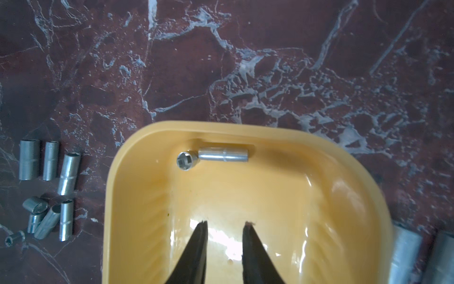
Q: Lateral shift needed to align the end effector with the long thin socket at column 51, row 154?
a) right: 217 millimeters b) left: 217 millimeters
A: b
Q: Tell me which way, left or right, the TCP should go for the silver socket at column 68, row 175.
a) left b) right
A: a
Q: What forward advance puts the fingertips level with the long thin socket at column 51, row 154?
a) 226 millimeters b) 106 millimeters
A: b
